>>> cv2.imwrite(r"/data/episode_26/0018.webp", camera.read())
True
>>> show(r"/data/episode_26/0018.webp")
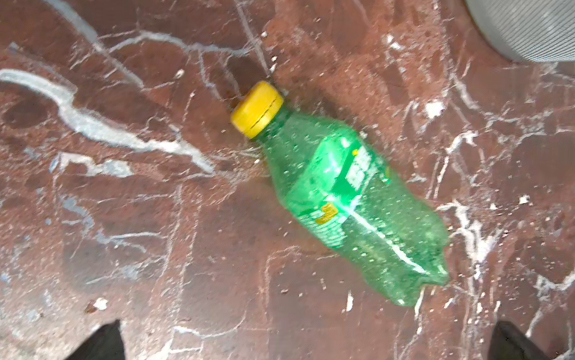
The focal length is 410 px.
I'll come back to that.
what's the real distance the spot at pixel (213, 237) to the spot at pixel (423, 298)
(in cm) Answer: about 19.3 centimetres
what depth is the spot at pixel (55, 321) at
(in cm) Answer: about 21.7 centimetres
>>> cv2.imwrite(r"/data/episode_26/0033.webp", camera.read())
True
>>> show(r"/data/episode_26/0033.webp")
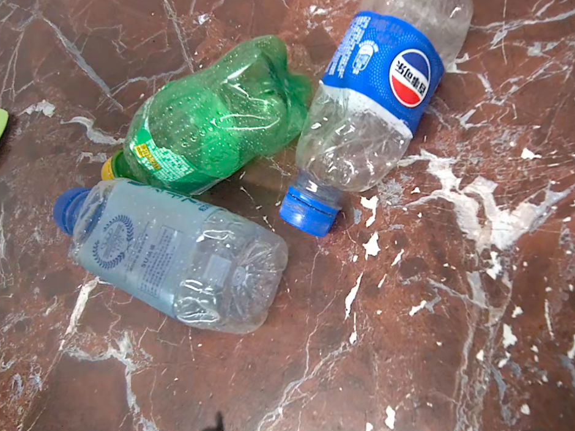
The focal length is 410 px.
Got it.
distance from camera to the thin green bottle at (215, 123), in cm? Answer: about 23.8 centimetres
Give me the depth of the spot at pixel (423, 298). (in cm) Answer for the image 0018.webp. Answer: about 34.8 centimetres
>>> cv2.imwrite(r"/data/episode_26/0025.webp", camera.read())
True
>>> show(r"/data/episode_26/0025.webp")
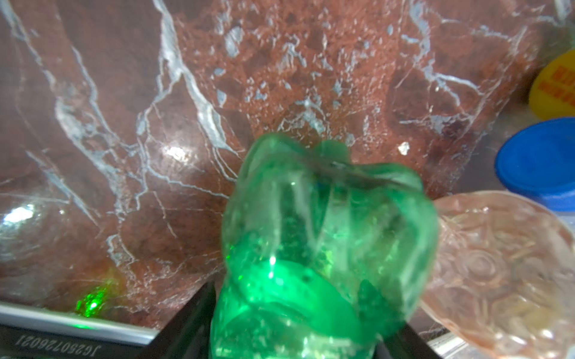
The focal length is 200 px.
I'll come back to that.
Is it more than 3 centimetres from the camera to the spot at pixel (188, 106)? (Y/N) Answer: Y
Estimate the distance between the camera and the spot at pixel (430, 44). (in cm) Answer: about 8.3 centimetres
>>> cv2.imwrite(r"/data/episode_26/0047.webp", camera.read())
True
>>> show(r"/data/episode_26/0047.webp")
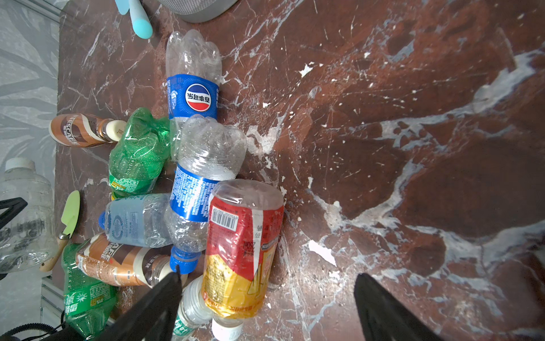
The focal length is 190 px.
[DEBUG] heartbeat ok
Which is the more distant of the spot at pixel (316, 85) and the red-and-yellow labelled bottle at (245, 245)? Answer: the spot at pixel (316, 85)
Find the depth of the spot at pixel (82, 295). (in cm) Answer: about 28.9 centimetres
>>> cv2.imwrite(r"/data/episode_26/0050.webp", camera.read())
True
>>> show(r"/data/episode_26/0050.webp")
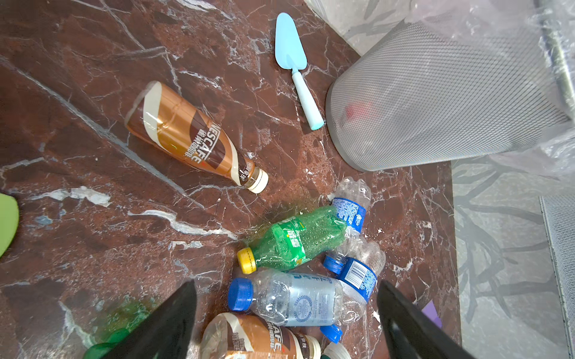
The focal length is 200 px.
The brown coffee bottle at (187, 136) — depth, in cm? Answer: about 20.8 centimetres
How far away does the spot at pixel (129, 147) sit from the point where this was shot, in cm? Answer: about 22.9 centimetres
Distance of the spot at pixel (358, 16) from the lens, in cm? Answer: about 48.2 centimetres
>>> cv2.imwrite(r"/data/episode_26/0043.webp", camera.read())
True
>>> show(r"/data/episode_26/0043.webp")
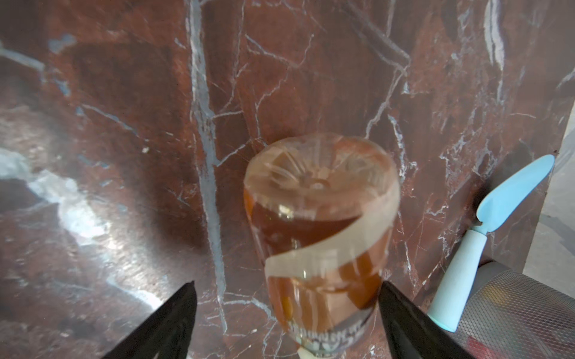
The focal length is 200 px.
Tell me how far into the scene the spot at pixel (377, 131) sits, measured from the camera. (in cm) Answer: about 13.6 centimetres
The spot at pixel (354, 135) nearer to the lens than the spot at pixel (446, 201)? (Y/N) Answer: Y
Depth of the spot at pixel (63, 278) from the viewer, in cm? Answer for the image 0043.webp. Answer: about 8.8 centimetres
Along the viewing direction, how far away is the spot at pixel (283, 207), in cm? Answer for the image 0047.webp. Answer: about 17.2 centimetres
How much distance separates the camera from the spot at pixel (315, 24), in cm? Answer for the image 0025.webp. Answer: about 7.4 centimetres
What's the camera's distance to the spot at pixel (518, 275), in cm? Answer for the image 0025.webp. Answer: about 6.5 centimetres
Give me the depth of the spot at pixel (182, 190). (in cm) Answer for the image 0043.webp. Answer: about 9.7 centimetres
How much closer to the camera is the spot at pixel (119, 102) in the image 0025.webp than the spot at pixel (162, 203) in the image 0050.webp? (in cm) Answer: 16.4 centimetres
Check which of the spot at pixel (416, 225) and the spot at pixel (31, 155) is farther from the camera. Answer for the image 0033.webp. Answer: the spot at pixel (31, 155)
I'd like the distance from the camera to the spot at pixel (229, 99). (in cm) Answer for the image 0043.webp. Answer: about 9.4 centimetres
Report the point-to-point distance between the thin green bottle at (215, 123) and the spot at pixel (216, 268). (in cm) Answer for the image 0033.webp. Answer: about 7.7 centimetres
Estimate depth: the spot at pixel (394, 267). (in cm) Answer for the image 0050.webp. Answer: about 45.9 centimetres
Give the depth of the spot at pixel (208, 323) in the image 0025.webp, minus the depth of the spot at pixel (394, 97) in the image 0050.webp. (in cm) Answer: -21.8 centimetres
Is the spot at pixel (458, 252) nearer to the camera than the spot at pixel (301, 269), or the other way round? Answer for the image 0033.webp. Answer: the spot at pixel (458, 252)
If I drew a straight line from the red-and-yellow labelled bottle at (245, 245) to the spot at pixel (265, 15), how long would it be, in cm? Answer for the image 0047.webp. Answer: about 22.1 centimetres
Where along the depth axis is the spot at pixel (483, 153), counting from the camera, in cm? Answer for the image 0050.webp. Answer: about 28.6 centimetres
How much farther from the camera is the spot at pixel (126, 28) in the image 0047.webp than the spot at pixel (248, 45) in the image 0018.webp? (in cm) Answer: 11.4 centimetres
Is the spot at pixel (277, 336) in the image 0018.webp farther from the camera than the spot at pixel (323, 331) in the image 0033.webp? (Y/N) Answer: Y
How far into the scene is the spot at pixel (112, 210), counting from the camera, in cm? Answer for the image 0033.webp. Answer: about 25.8 centimetres
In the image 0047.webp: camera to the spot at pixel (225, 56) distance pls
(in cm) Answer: about 23.4 centimetres
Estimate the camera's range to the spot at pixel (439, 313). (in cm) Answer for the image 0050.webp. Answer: about 53.0 centimetres
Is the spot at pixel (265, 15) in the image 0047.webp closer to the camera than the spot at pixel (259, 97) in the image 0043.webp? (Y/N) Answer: N
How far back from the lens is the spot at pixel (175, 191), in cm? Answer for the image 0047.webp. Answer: about 18.3 centimetres
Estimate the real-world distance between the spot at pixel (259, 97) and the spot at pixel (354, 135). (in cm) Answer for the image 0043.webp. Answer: about 6.5 centimetres
